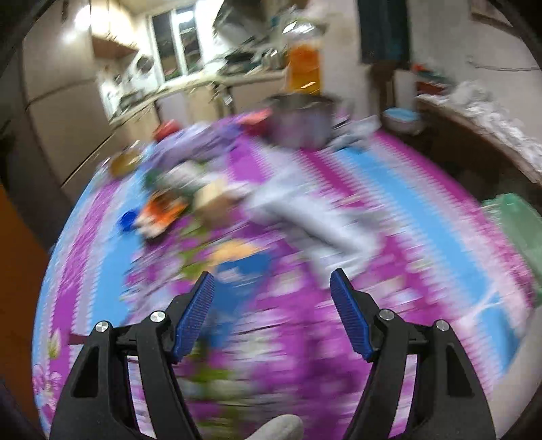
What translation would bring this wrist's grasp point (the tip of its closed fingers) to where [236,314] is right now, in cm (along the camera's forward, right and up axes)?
(3.1, -3.1, -4.3)

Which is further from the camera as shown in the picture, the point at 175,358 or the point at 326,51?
the point at 326,51

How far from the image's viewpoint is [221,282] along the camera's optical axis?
0.183 m

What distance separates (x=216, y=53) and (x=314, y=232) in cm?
341.0

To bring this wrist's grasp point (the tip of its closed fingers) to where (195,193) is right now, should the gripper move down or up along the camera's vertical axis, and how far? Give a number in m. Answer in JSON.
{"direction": "up", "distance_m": 0.072}

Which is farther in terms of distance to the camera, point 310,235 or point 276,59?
point 276,59

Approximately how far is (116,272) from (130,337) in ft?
0.641

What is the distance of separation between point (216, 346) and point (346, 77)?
5.304 ft

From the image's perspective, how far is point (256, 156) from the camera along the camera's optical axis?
35.1 cm

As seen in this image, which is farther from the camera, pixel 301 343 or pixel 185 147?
pixel 185 147

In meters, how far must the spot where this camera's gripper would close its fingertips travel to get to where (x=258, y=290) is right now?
0.054

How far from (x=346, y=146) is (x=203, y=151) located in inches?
10.31

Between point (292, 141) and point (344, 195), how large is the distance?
6.01 inches

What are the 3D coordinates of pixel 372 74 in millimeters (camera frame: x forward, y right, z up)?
(1124, 743, 1114)

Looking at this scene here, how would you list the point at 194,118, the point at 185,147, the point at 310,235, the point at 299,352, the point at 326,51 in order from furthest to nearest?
1. the point at 194,118
2. the point at 326,51
3. the point at 185,147
4. the point at 310,235
5. the point at 299,352

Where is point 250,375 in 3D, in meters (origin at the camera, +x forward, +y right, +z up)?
(0.124, -0.017, -0.114)

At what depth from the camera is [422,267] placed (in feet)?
0.554

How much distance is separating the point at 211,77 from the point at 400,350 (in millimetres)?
3105

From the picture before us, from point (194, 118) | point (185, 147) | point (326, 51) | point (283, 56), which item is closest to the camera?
point (185, 147)

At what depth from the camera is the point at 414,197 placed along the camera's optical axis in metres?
0.244

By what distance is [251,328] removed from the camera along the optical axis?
152 millimetres

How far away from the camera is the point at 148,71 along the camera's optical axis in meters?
2.017

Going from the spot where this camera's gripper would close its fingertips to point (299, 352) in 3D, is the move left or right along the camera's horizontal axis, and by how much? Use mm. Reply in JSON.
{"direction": "right", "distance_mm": 20}

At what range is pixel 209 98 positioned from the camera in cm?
231.5

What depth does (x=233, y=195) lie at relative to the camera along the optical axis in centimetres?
25.3

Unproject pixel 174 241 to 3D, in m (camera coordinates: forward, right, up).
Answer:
(0.227, -0.118, -0.022)

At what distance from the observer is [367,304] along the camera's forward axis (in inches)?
3.21
